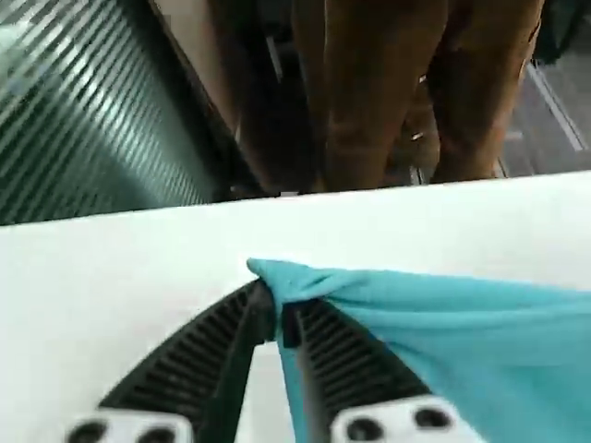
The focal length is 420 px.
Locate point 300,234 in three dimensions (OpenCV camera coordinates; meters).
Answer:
(0.003, 0.008, 0.286)

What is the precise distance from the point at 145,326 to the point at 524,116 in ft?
5.010

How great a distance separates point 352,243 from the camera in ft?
0.906

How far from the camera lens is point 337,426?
7.3 cm

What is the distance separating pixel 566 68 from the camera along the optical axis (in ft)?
5.009

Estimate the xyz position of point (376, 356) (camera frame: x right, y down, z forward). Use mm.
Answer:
(18, 30, 94)

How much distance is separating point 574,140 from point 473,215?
133.2 centimetres

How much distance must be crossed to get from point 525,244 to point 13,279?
0.337m

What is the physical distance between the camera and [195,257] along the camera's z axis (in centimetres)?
28.0

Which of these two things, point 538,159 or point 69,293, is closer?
point 69,293

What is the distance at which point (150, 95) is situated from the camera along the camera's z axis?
3.391 feet

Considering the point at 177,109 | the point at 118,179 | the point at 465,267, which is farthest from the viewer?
the point at 177,109

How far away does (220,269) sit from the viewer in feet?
0.894

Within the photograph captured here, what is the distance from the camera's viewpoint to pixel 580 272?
238mm

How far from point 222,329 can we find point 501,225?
0.222 m

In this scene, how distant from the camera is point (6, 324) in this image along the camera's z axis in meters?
0.269

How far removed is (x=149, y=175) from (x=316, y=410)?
99.1cm

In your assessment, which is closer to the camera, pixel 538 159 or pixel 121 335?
pixel 121 335

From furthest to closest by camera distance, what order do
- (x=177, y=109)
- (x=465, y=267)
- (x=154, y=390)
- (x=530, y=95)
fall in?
(x=530, y=95), (x=177, y=109), (x=465, y=267), (x=154, y=390)

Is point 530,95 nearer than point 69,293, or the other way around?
point 69,293

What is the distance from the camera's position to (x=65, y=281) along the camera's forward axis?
0.283m

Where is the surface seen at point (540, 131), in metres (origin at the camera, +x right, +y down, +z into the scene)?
(0.808, -0.301, 1.381)

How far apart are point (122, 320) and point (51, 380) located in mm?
50
